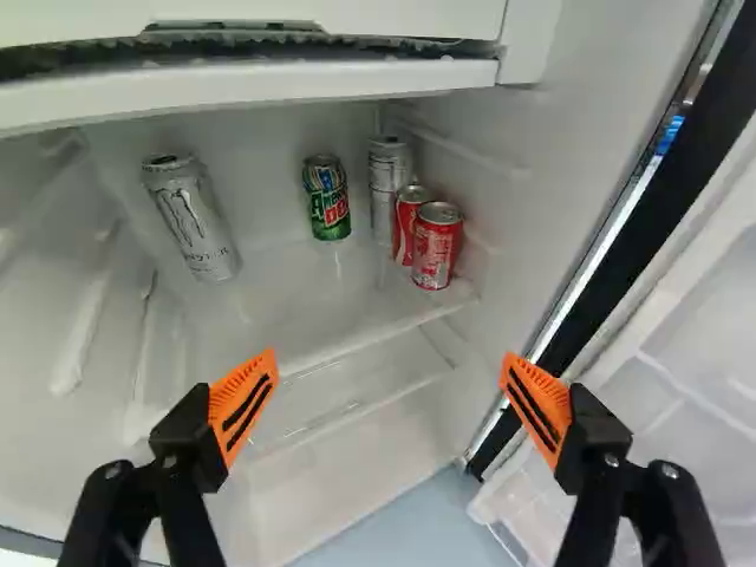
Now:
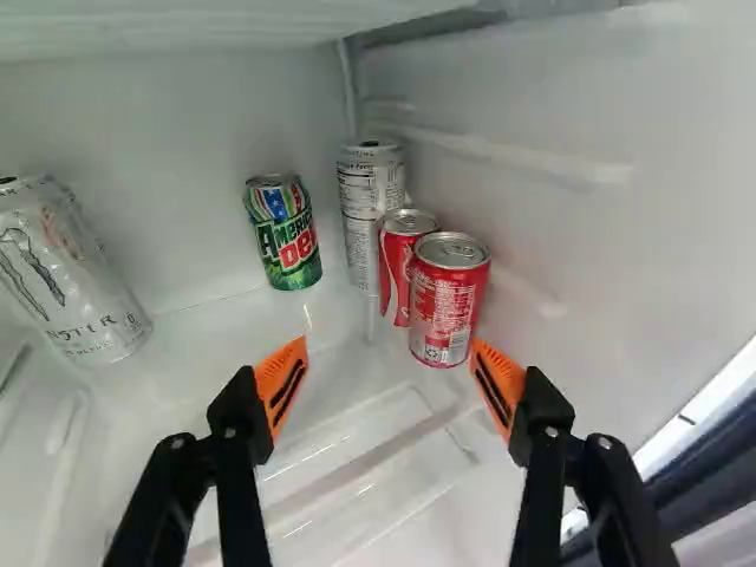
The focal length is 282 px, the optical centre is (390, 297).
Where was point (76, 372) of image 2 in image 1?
[181, 292]
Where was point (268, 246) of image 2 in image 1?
[317, 208]
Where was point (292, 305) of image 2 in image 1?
[328, 251]
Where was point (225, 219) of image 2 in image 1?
[286, 187]
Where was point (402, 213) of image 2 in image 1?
[410, 188]
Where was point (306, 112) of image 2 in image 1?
[345, 111]
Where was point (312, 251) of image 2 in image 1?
[346, 212]
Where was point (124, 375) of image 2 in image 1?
[214, 295]
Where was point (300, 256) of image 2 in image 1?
[338, 216]
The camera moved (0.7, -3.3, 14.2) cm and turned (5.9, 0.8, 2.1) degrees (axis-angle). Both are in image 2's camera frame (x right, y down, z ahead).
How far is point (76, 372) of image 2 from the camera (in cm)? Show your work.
Match in image 1: (181, 292)
Lens distortion: too large to triangulate
Estimated depth ≈ 30.3 cm
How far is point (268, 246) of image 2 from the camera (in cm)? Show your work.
Match in image 1: (317, 208)
Lens distortion: small
With the camera's turn undone = (317, 208) rotated by (-5.9, -0.8, -2.1) degrees = (312, 241)
Parallax in x = 312 - 268 = 44 px
Pixels from centre = 312 - 390 = -78 px
Depth = (focal length * move right - pixels from centre * move ahead) / parallax = (282 * 0.7 - (-78) * 14.2) / 44 = (197.4 - (-1107.6)) / 44 = 1305 / 44 = 29.7 cm
